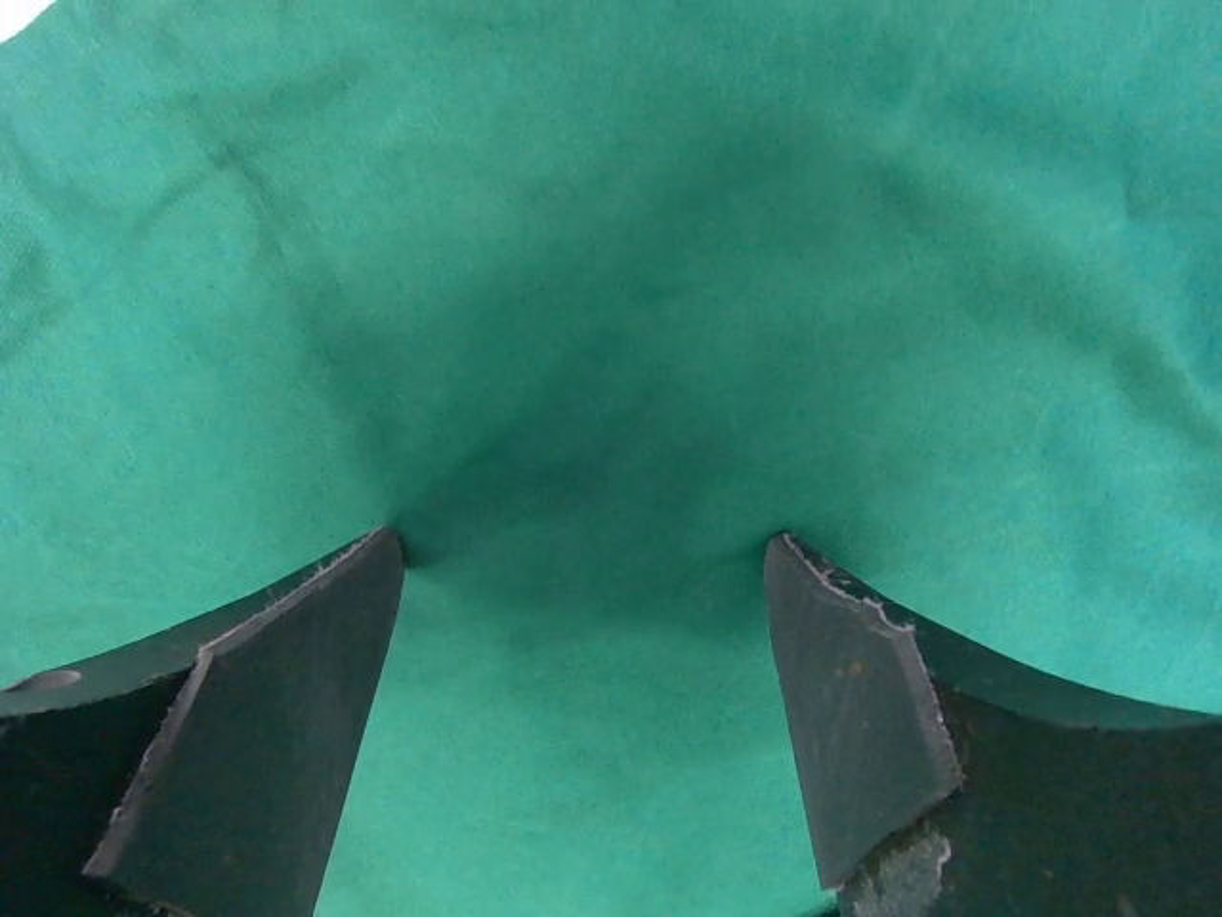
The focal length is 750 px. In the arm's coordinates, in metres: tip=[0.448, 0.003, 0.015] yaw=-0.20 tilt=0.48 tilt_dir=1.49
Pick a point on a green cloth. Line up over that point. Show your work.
Green cloth: pixel (592, 295)
Where the gripper would land: (579, 553)
Offset right in the image ≈ 0.003 m
Offset up in the image ≈ 0.052 m
Image right, in the arm's axes = (cos(yaw), sin(yaw)) = (cos(-0.20), sin(-0.20)) = (0.980, -0.199)
Image up, in the arm's axes = (-sin(yaw), cos(yaw)) = (0.199, 0.980)
Move = offset right × image right + offset up × image up = 0.003 × (0.980, -0.199) + 0.052 × (0.199, 0.980) = (0.013, 0.050) m
Goal = tip + move = (0.448, 0.003) + (0.013, 0.050) = (0.461, 0.053) m
Length of the move = √(0.013² + 0.050²) = 0.052 m
Lined up before moving (within 0.02 m)? 0.052 ≥ 0.02, so no
